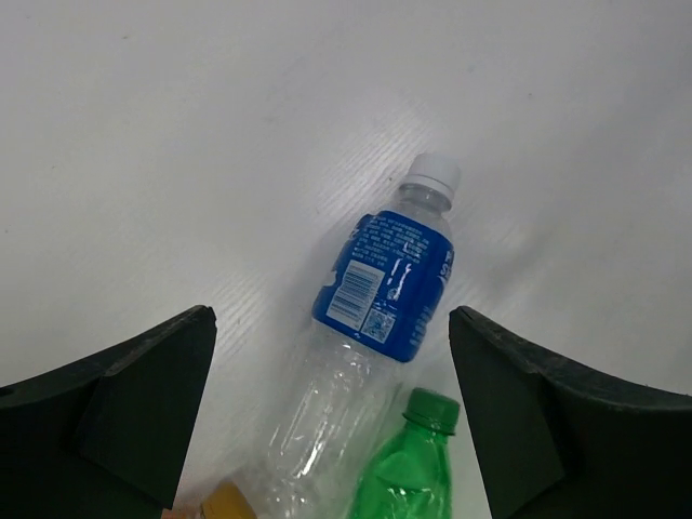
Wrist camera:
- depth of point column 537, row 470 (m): 0.081
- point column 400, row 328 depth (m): 0.221
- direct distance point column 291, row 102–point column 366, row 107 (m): 0.051
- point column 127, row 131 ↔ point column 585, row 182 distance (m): 0.315
